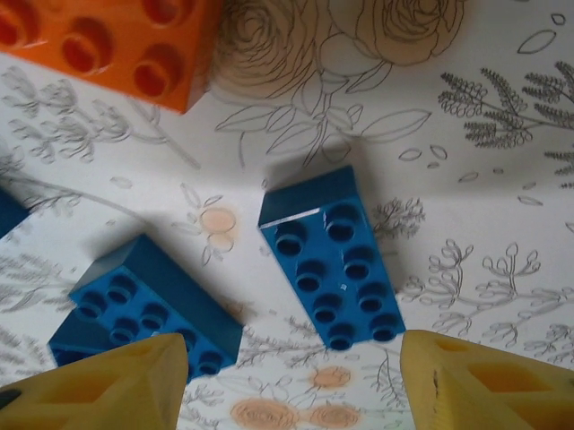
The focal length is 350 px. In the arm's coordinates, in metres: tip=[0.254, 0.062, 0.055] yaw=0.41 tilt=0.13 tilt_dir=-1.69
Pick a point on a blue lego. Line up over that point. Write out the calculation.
Blue lego: at (314, 221)
Going straight down, the gripper lands at: (297, 285)
Error right in the image: about 0.005 m
Error up in the image: about 0.023 m
Image right, in the arm's axes = (cos(yaw), sin(yaw)) = (cos(0.41), sin(0.41)) = (0.917, 0.399)
Image up, in the arm's axes = (-sin(yaw), cos(yaw)) = (-0.399, 0.917)
Move = error right * image right + error up * image up = 0.005 * (0.917, 0.399) + 0.023 * (-0.399, 0.917) = (-0.005, 0.023) m
New position = tip + move = (0.254, 0.062) + (-0.005, 0.023) = (0.249, 0.085) m
Length of the move = sqrt((-0.005)^2 + 0.023^2) = 0.024 m
Lined up already (within 0.02 m)? 0.024 >= 0.02, so no
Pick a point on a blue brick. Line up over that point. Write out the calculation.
Blue brick: at (13, 214)
Going straight down, the gripper lands at: (297, 285)
Error right in the image: about -0.103 m
Error up in the image: about 0.014 m
Image right, in the arm's axes = (cos(yaw), sin(yaw)) = (cos(0.41), sin(0.41)) = (0.917, 0.399)
Image up, in the arm's axes = (-sin(yaw), cos(yaw)) = (-0.399, 0.917)
Move = error right * image right + error up * image up = -0.103 * (0.917, 0.399) + 0.014 * (-0.399, 0.917) = (-0.100, -0.028) m
New position = tip + move = (0.254, 0.062) + (-0.100, -0.028) = (0.154, 0.034) m
Length of the move = sqrt((-0.100)^2 + (-0.028)^2) = 0.104 m
Lined up already (within 0.02 m)? 0.104 >= 0.02, so no
